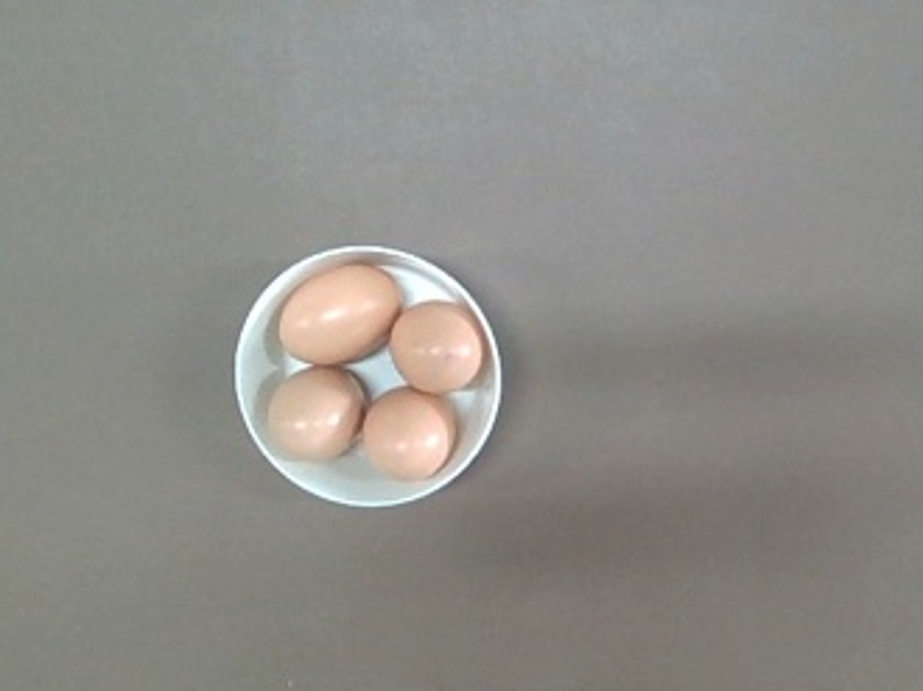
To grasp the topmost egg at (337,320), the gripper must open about 0.06 metres.
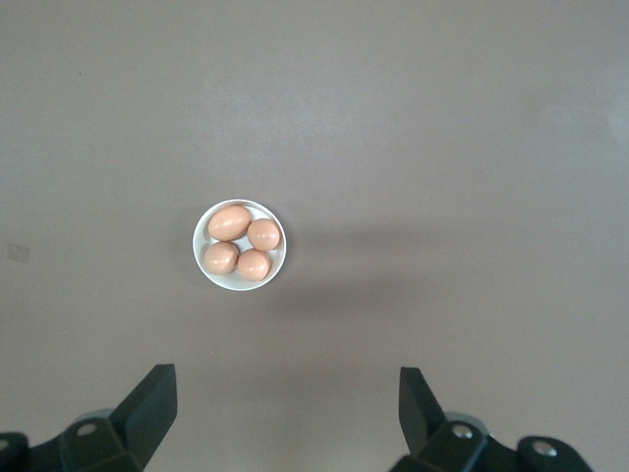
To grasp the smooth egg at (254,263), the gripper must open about 0.04 metres.
